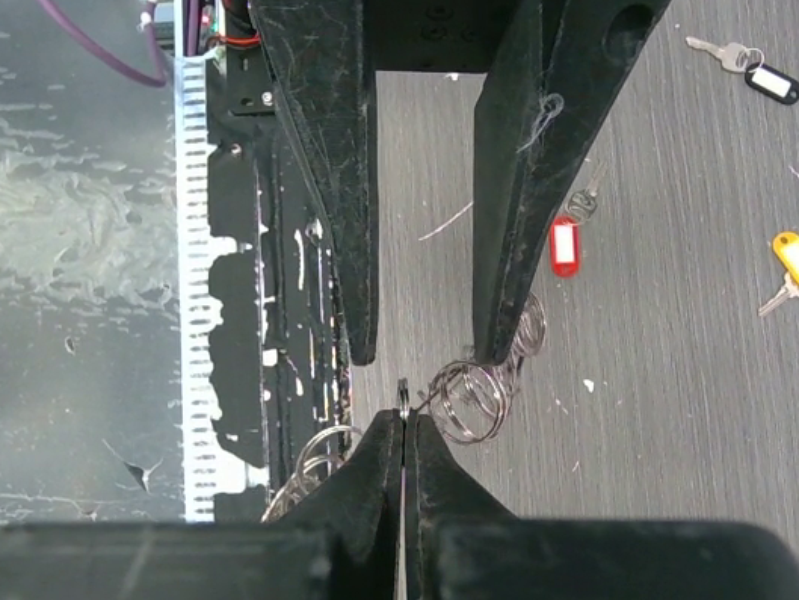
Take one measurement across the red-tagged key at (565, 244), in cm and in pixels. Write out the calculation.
Physical size: about 5.1 cm
Edges: (565, 215), (565, 277)
Size in pixels = 277 - 215 = 62 px
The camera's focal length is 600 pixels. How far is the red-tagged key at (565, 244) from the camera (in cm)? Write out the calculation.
Depth = focal length * physical size / size in pixels = 600 * 5.1 / 62 = 49.4 cm
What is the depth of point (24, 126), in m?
0.503
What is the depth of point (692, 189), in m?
0.478
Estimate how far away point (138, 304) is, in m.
0.488
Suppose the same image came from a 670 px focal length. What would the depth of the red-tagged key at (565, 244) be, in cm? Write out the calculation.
Depth = focal length * physical size / size in pixels = 670 * 5.1 / 62 = 55.1 cm
